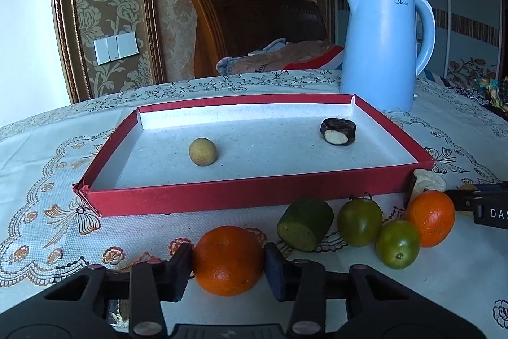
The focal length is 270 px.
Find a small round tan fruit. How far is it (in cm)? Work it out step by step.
Position in the image: (203, 151)
Endpoints: (188, 152), (217, 152)
Apparent span = 217 − 188 = 29 px
Real span ≈ 2.9 cm
Distance from the camera = focal length × real span / apparent span = 270 × 2.9 / 29 = 27.0 cm
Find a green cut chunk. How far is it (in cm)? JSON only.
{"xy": [304, 223], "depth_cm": 16.5}
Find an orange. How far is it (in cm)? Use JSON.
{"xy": [228, 261], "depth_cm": 13.2}
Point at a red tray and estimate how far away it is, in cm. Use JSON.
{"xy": [248, 193], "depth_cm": 20.5}
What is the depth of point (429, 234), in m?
0.15
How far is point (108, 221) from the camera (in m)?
0.21
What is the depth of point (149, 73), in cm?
97.5
